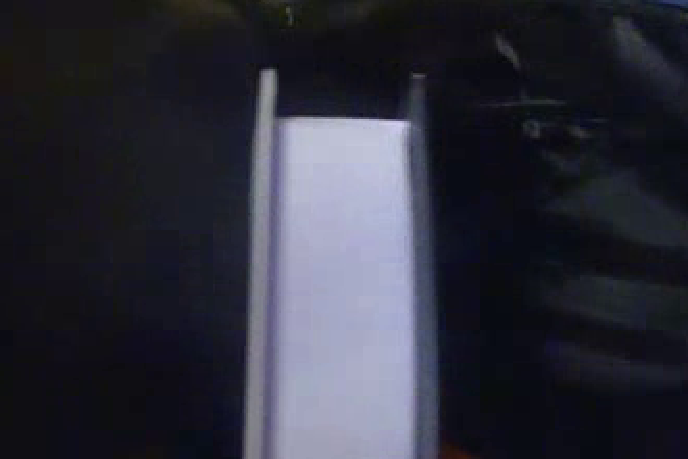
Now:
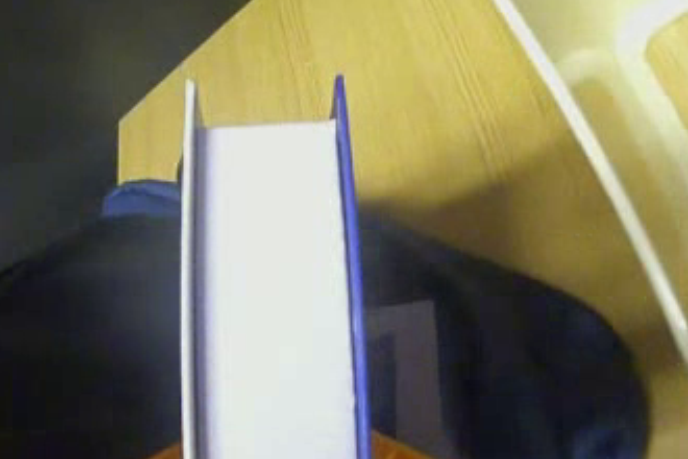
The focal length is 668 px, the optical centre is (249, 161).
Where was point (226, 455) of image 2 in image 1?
moved
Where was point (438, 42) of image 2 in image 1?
out of view
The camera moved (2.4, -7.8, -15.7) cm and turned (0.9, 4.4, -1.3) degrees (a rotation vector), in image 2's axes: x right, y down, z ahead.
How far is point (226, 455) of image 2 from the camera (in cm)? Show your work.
Match in image 1: it moved, so can't triangulate
Depth ≈ 10.8 cm
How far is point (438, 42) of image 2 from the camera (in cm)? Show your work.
Match in image 1: out of view, so can't triangulate
Depth ≈ 46.1 cm
